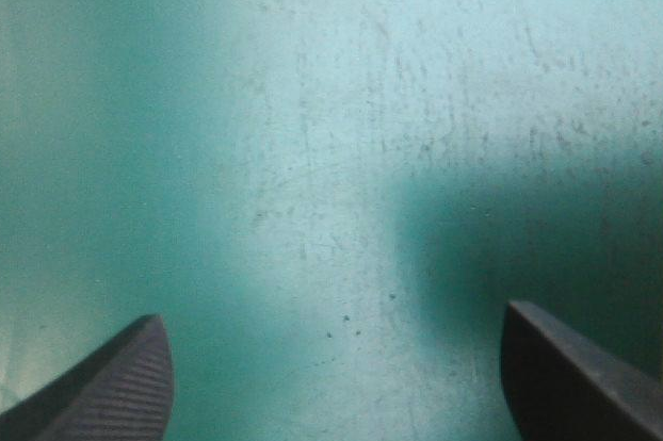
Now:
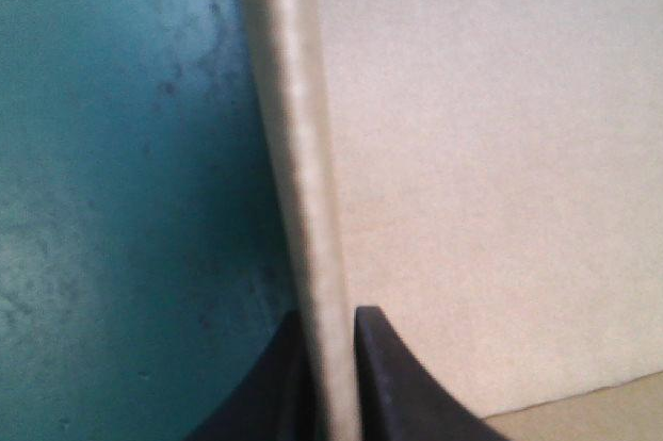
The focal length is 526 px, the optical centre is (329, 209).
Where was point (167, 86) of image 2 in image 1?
[427, 146]
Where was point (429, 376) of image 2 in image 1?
on the gripper
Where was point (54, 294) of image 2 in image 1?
[359, 240]
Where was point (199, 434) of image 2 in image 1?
on the gripper
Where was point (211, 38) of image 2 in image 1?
[449, 128]
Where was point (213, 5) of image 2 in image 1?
[452, 114]
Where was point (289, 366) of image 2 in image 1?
on the gripper
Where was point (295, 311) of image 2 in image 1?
on the gripper
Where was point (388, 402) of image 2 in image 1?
on the gripper
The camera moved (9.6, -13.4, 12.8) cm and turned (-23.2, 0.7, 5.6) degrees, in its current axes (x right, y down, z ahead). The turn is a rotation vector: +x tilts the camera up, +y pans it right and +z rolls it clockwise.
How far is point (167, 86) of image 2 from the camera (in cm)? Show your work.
Same point in image 1: (427, 146)
Lens distortion: small
Without the rotation = (427, 146) rotated by (23.2, -0.7, -5.6) degrees = (415, -105)
Parallax in x = 415 − 167 = 248 px
Pixels from centre = 415 − 329 = 86 px
Depth = (focal length × move right − pixels from centre × move ahead) / parallax = (526 × 9.6 − 86 × 12.8) / 248 = (5049.6 − 1100.8) / 248 = 3948.8 / 248 = 15.9 cm
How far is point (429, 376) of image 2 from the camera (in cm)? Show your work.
Same point in image 1: it moves with the camera, so can't triangulate
Depth ≈ 8.7 cm
